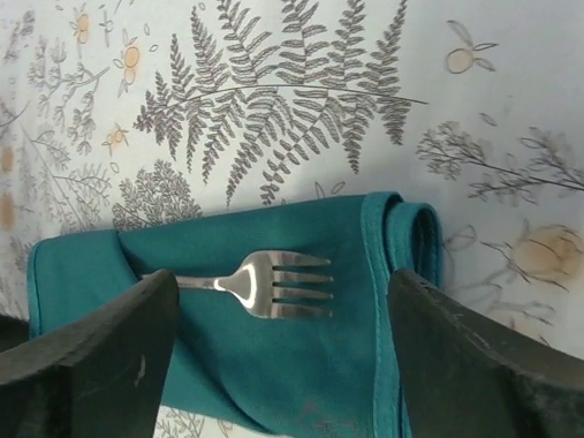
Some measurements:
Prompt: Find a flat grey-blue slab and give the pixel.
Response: Not in this picture

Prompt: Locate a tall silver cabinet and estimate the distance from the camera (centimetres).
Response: Tall silver cabinet not found

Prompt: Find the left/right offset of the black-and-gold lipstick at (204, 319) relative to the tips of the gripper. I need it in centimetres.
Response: Not in this picture

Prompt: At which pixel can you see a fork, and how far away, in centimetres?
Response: (270, 284), 18.8 centimetres

